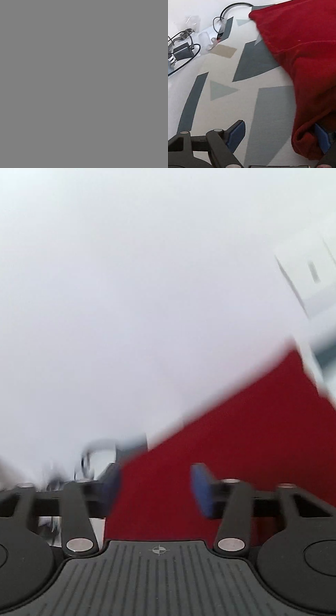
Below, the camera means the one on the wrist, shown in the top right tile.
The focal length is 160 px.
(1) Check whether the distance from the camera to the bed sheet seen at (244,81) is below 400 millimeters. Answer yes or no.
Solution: Yes
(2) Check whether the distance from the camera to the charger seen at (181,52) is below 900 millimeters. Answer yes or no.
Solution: Yes
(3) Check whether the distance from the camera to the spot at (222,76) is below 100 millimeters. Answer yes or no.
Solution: No
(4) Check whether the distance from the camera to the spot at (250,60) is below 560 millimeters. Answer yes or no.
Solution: Yes
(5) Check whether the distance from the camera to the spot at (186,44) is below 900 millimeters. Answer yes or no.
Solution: Yes
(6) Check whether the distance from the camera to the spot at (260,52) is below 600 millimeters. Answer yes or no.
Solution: Yes
